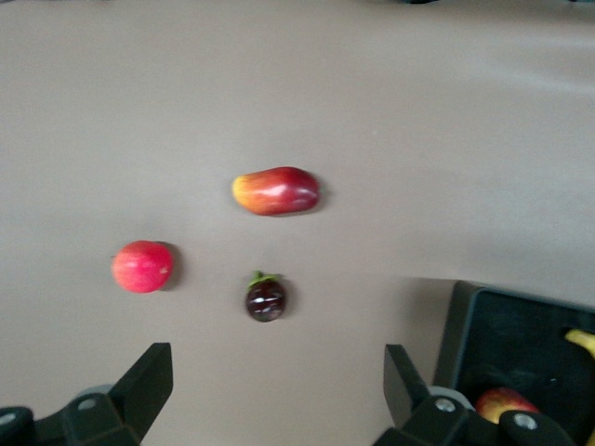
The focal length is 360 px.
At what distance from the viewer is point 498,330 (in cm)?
49.2

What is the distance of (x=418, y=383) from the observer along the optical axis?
0.388 ft

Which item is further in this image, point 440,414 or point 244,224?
point 244,224

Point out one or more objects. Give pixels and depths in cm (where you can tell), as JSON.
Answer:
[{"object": "apple", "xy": [503, 406]}, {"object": "box", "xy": [460, 325], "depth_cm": 41.6}]

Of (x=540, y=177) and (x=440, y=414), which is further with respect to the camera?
(x=540, y=177)

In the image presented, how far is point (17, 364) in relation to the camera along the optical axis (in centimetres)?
61.0

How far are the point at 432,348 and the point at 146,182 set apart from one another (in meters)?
0.49

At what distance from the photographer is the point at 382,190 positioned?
0.51 metres

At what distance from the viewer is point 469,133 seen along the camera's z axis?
488mm

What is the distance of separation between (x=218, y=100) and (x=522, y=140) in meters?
0.43

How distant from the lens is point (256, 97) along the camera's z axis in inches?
20.84

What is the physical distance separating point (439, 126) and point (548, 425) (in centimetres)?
45.9

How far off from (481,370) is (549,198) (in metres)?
0.25

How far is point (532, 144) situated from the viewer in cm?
47.7

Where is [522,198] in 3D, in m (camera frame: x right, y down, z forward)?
(0.299, -0.038, 0.481)

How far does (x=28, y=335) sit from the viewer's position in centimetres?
60.4

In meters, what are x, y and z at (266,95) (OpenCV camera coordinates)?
(-0.050, -0.193, 0.527)

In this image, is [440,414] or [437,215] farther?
[437,215]
